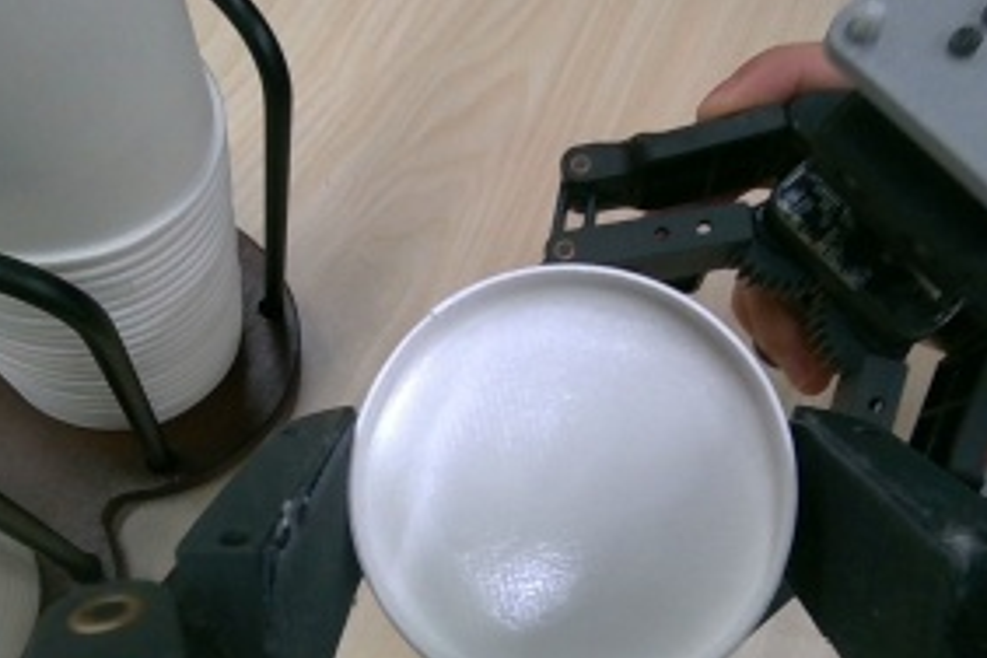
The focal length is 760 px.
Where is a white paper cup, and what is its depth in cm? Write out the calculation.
Location: (575, 456)
Edge pixels: (351, 490), (796, 490)
Apparent size = 796 - 351 = 445 px
Actual size ~ 5.0 cm
Distance from the camera = focal length * actual size / apparent size = 760 * 5.0 / 445 = 8.5 cm
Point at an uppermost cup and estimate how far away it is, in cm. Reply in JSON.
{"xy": [22, 141], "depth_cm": 12.8}
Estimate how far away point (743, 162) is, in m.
0.185
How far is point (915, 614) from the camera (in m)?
0.069
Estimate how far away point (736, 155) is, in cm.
18.2
